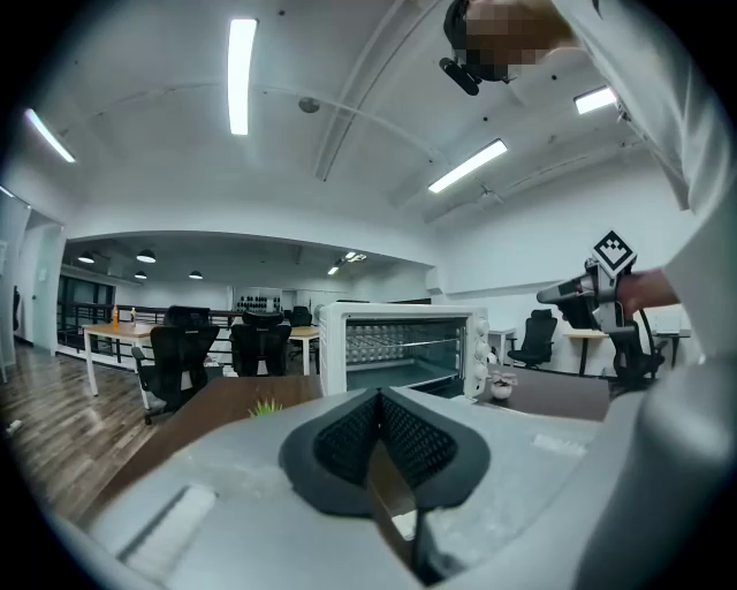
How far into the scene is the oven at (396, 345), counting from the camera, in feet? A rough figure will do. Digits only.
2
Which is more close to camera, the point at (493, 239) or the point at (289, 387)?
point at (289, 387)
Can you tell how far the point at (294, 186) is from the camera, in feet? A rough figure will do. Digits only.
8
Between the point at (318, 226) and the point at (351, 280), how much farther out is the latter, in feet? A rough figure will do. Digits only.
8
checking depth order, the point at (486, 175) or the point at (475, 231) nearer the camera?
point at (486, 175)
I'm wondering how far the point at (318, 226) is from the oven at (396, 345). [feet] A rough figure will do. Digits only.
8
